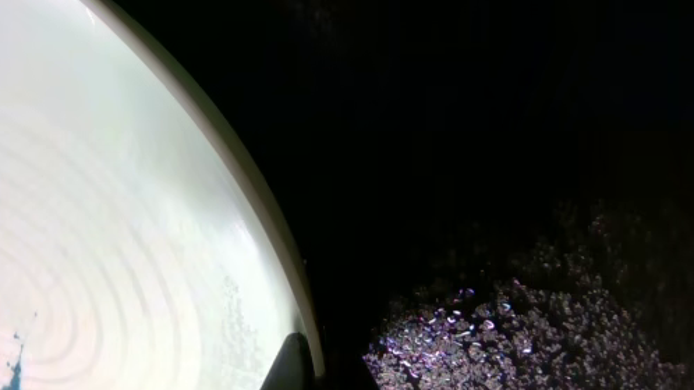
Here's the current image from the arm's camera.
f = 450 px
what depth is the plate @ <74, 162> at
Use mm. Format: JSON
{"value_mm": 92}
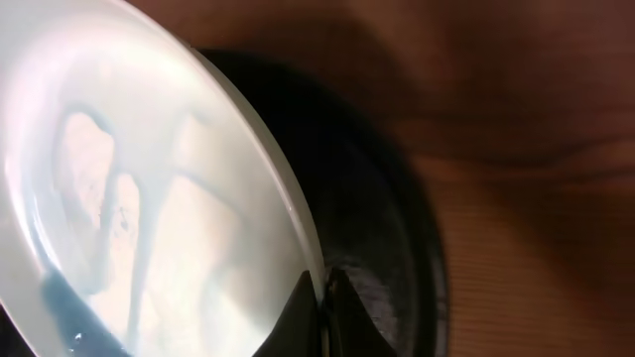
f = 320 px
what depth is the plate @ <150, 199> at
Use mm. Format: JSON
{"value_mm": 108}
